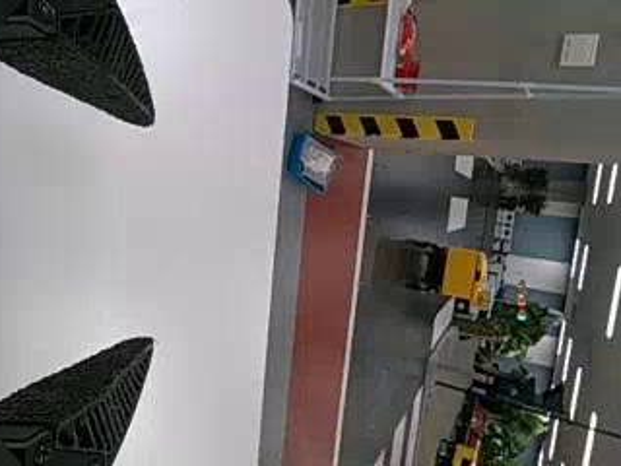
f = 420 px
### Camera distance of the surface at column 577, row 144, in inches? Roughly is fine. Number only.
70

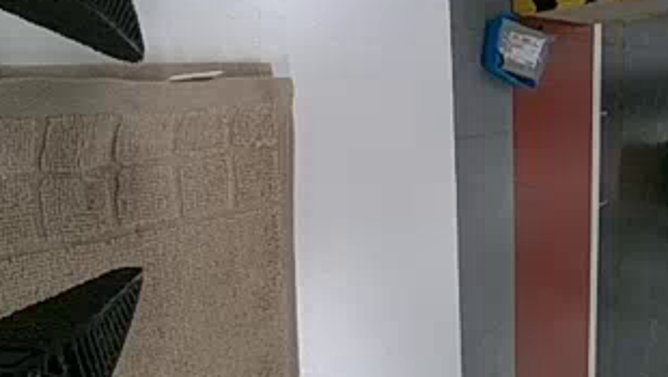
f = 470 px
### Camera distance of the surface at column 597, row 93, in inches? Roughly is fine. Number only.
103

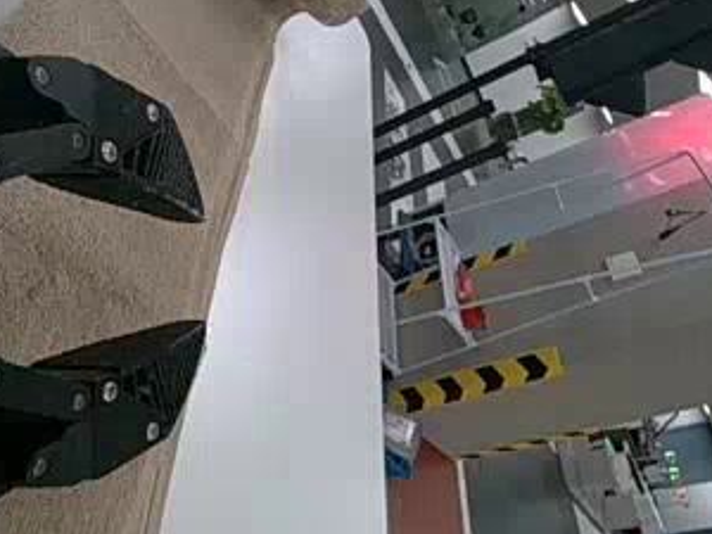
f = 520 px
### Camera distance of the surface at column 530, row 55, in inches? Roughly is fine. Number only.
82

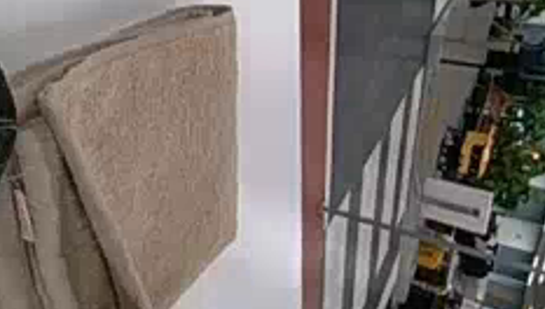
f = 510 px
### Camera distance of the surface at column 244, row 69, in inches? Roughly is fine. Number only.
18

